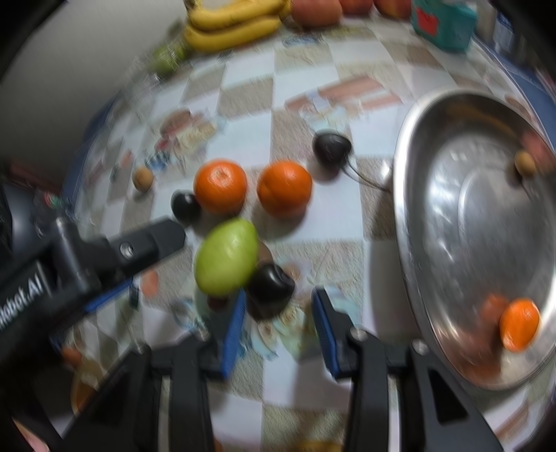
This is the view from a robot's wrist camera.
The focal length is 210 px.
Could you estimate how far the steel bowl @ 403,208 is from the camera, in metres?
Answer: The camera is 0.094 m from the steel bowl @ 403,208.
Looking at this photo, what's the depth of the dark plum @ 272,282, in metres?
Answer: It's 0.121 m away.
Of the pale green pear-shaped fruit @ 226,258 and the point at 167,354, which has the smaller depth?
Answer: That would be the point at 167,354.
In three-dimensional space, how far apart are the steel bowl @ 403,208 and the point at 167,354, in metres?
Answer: Somewhere around 0.126 m.
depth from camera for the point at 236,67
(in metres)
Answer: About 0.202 m from the camera.
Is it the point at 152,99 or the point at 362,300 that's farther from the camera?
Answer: That would be the point at 152,99.
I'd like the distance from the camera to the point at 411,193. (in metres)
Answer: Approximately 0.102 m.
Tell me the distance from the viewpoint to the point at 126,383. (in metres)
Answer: It's 0.047 m away.
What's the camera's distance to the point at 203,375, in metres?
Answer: I'd say 0.061 m.
